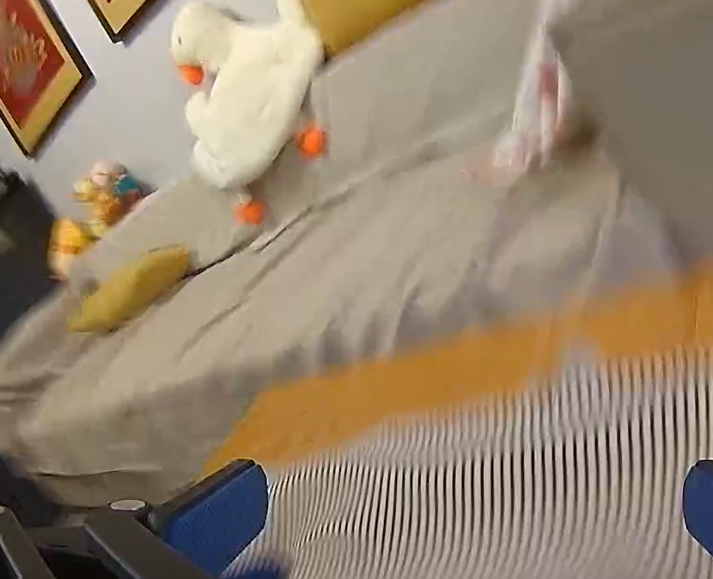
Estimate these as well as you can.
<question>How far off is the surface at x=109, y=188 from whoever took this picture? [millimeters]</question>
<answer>Roughly 2171 mm.</answer>
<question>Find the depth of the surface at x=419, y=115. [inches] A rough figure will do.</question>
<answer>Roughly 50 in.</answer>
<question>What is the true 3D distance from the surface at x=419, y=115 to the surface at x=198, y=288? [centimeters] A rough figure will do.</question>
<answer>Roughly 68 cm.</answer>
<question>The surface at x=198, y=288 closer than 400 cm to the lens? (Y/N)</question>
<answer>Y.</answer>
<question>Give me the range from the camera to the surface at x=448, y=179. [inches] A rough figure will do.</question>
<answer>Roughly 38 in.</answer>
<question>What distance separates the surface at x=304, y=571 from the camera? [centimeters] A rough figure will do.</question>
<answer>Roughly 24 cm.</answer>
